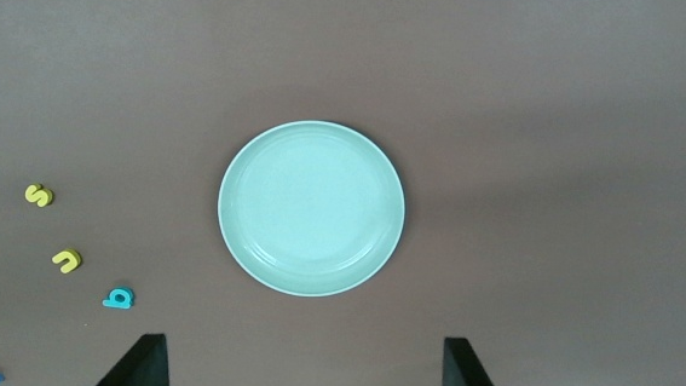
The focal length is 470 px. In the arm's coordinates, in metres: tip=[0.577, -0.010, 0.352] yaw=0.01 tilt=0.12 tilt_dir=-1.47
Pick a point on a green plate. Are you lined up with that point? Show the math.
Green plate: pixel (310, 208)
Spot straight below the gripper: (323, 157)
Offset right in the image ≈ -0.016 m
Offset up in the image ≈ -0.059 m
Image right, in the arm's axes = (cos(yaw), sin(yaw)) = (cos(0.01), sin(0.01)) = (1.000, 0.010)
Image up, in the arm's axes = (-sin(yaw), cos(yaw)) = (-0.010, 1.000)
Move = offset right · image right + offset up · image up = -0.016 · (1.000, 0.010) + (-0.059) · (-0.010, 1.000) = (-0.015, -0.059) m
New position = tip + move = (0.577, -0.010) + (-0.015, -0.059) = (0.562, -0.069) m
Length of the move = √((-0.015)² + (-0.059)²) = 0.061 m
Lined up (within 0.02 m)? 0.061 ≥ 0.02, so no
